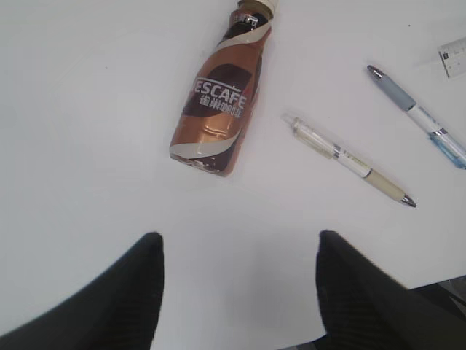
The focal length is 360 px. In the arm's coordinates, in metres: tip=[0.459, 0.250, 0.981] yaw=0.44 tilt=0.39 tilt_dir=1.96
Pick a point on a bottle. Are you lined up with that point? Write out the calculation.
Bottle: pixel (214, 122)
Spot straight below the gripper: (231, 200)
Offset right in the image ≈ -0.015 m
Offset up in the image ≈ 0.068 m
Image right, in the arm's axes = (cos(yaw), sin(yaw)) = (cos(0.44), sin(0.44)) = (0.905, 0.426)
Image up, in the arm's axes = (-sin(yaw), cos(yaw)) = (-0.426, 0.905)
Move = offset right × image right + offset up × image up = -0.015 × (0.905, 0.426) + 0.068 × (-0.426, 0.905) = (-0.043, 0.055) m
New position = tip + move = (0.459, 0.250) + (-0.043, 0.055) = (0.416, 0.305) m
Distance to move = √((-0.043)² + 0.055²) = 0.070 m
Lined up (within 0.02 m)? 0.070 ≥ 0.02, so no
